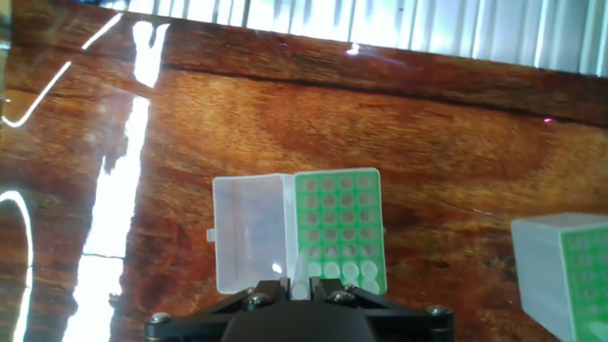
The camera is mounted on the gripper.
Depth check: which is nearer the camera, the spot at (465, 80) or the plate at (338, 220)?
the plate at (338, 220)
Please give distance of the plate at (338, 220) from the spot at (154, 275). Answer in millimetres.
roughly 285 millimetres
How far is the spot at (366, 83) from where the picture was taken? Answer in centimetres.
roughly 56.0 centimetres
